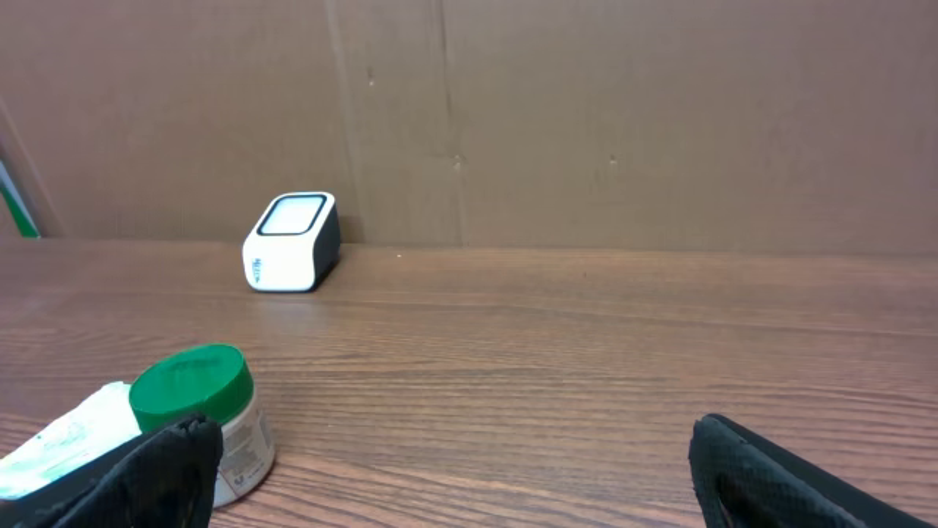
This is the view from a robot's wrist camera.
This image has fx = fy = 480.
Should the jaws be shifted right to match up with the green-lidded jar at (200, 382)?
[1] Yes
[2] No
2
Measured only along the gripper's pointing direction, how far away from the fingertips is the green-lidded jar at (200, 382)?
[1] 9.8 cm
[2] 15.7 cm
2
